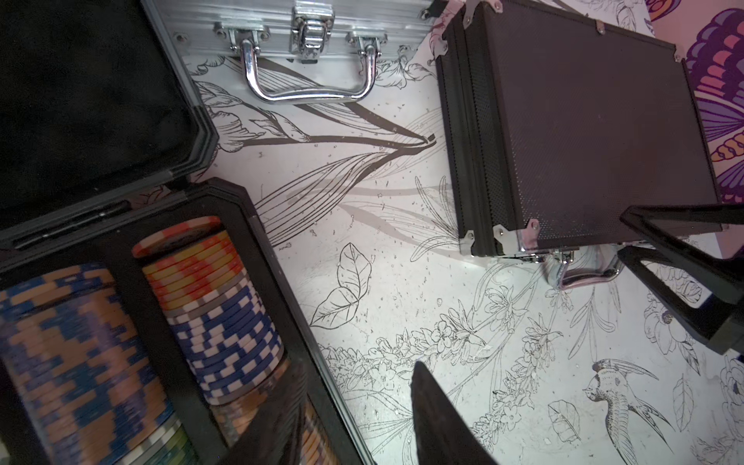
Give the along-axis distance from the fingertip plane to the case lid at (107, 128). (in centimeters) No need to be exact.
Approx. 7 cm.
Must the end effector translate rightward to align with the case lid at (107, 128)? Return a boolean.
False
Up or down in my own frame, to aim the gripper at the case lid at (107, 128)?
Up.
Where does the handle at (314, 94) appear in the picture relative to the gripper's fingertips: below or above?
Above.
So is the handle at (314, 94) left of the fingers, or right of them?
Left.
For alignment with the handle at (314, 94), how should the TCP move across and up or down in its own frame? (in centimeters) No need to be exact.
Left: 4 cm, up: 8 cm.
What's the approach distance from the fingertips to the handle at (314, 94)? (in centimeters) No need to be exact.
Approx. 17 cm.
